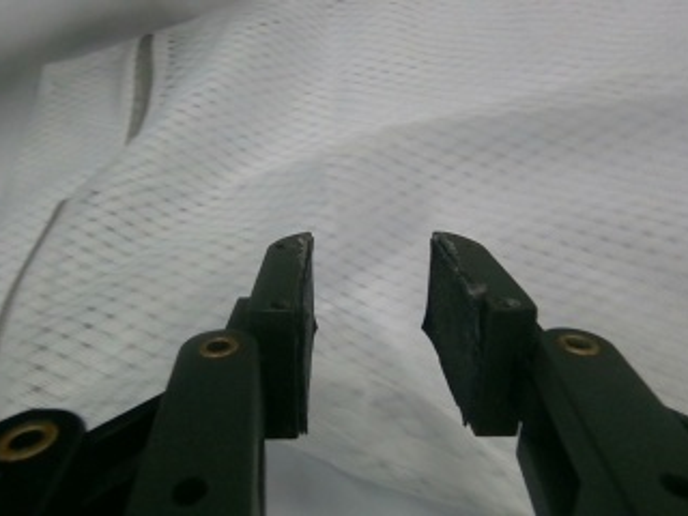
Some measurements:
The spot at pixel [471, 244] appears at a camera distance of 4 inches.
Looking at the spot at pixel [607, 353] and the spot at pixel [293, 271], the one further back is the spot at pixel [293, 271].
The z-distance from the camera to the spot at pixel [84, 390] is 7 inches.
